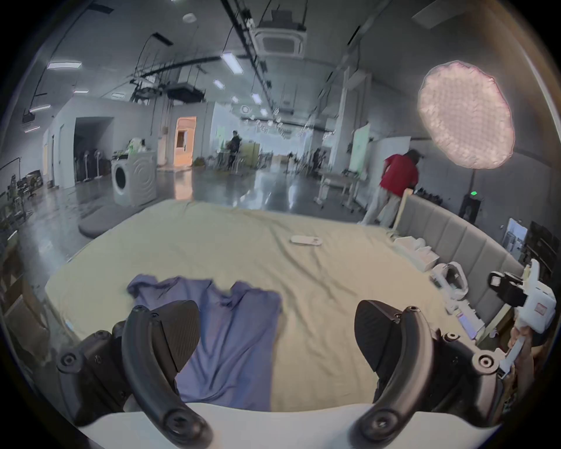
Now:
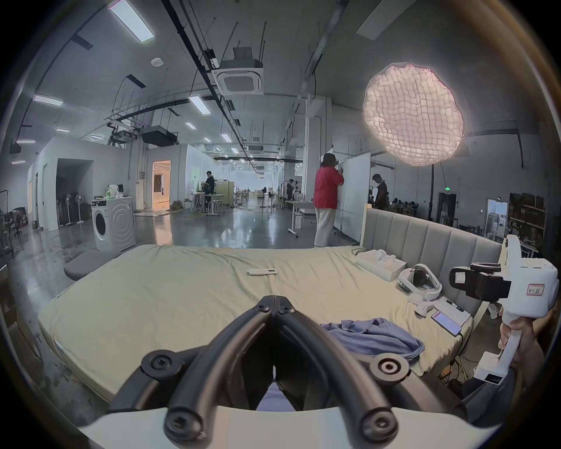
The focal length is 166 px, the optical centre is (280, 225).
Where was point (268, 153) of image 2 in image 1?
[298, 119]
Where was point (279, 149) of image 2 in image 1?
[310, 117]
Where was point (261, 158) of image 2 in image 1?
[289, 123]
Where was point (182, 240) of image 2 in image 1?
[202, 197]
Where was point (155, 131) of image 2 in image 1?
[181, 87]
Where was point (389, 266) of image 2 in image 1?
[424, 257]
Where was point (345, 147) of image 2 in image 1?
[379, 125]
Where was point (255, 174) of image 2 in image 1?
[281, 138]
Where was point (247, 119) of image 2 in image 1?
[280, 83]
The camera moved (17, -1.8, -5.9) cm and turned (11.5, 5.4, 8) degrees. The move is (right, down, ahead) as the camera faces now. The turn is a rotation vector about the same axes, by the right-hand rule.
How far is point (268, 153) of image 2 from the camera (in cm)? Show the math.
Match in image 1: (298, 119)
Lens distortion: too large to triangulate
Depth by eye ≈ 746.7 cm
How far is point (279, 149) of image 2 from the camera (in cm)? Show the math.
Match in image 1: (310, 117)
Lens distortion: too large to triangulate
Depth by eye ≈ 759.9 cm
